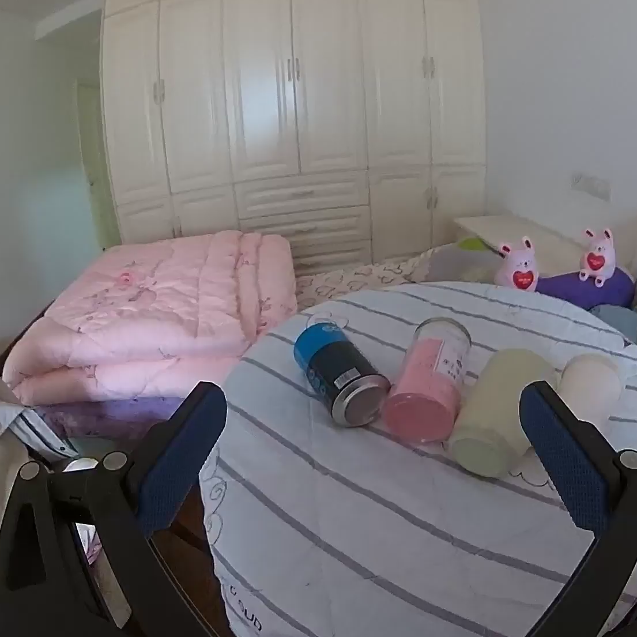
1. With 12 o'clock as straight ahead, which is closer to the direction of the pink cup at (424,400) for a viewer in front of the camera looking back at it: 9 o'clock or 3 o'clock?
9 o'clock
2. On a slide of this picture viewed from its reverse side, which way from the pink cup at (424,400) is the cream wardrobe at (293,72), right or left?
right
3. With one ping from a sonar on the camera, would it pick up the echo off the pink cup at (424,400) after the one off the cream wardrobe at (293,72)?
no
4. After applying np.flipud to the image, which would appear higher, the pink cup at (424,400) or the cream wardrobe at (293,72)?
the pink cup
